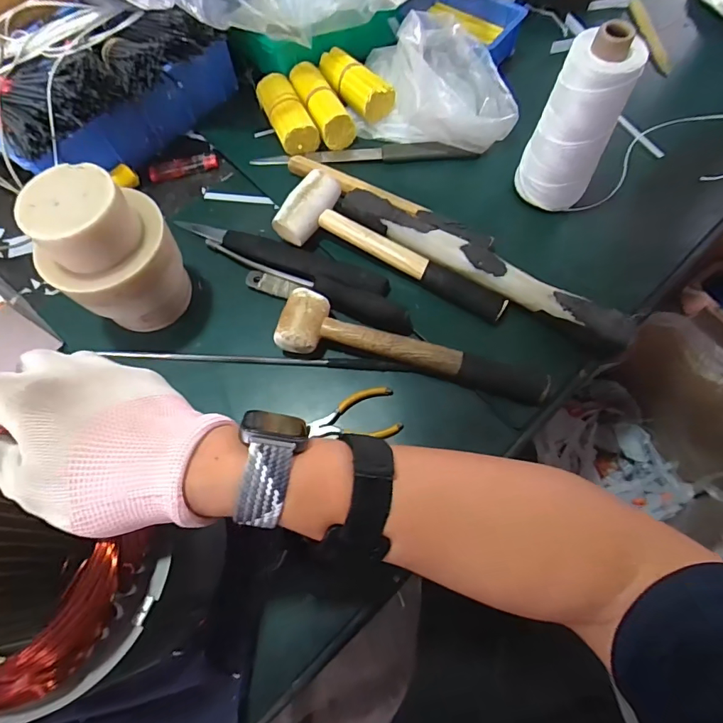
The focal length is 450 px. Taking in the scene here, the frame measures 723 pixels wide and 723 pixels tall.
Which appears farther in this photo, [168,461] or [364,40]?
[364,40]

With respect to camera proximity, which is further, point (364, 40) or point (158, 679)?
point (364, 40)

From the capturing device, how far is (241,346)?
1.525 feet

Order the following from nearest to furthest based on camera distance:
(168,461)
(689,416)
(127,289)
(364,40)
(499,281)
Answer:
(168,461) → (127,289) → (499,281) → (364,40) → (689,416)

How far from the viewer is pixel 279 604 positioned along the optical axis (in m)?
0.36

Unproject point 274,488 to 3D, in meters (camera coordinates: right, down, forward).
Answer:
(-0.042, 0.061, 0.215)

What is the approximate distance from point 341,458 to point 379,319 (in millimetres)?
242

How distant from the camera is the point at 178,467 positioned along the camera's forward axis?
0.21 metres

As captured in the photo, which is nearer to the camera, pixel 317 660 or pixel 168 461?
pixel 168 461

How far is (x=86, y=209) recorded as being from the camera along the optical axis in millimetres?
353

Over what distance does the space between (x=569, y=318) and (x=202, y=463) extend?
13.96 inches

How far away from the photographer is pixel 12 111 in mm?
478

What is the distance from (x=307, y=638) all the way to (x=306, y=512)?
0.678 ft

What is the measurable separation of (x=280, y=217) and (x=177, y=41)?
9.40 inches

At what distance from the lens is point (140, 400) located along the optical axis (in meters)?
0.24

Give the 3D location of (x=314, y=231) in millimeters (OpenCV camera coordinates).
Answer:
(-53, -145, 497)

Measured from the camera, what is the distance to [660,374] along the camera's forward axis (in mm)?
895

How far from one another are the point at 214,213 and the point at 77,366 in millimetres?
347

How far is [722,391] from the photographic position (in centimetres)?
77.6

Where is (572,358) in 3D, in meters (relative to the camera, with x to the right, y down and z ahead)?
(0.211, -0.003, 0.447)

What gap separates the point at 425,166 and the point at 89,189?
390mm

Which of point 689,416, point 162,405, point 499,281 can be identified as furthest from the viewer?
point 689,416

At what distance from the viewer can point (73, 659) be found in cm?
22.5
